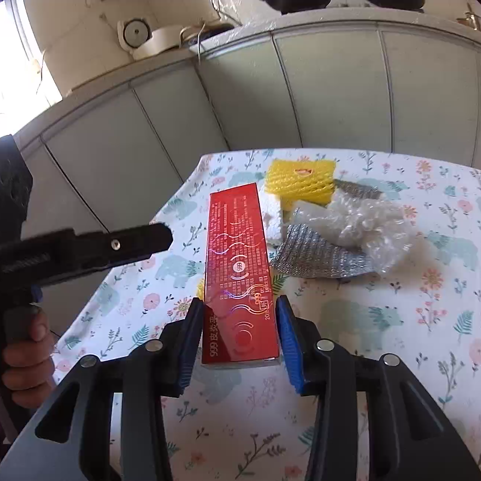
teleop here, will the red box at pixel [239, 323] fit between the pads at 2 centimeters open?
No.
